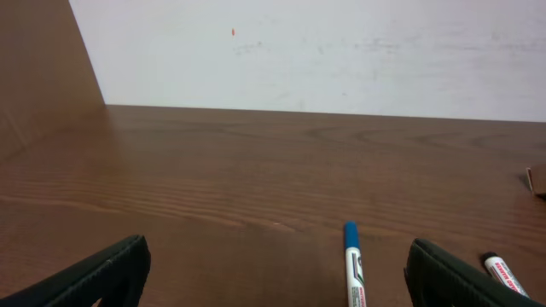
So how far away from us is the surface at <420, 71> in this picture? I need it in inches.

21.1 in

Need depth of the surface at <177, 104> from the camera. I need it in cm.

68.3 cm

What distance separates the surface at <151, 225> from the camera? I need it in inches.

13.3 in

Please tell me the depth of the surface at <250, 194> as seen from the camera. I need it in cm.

38.3 cm

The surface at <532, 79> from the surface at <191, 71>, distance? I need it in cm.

67.8 cm

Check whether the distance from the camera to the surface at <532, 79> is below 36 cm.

no

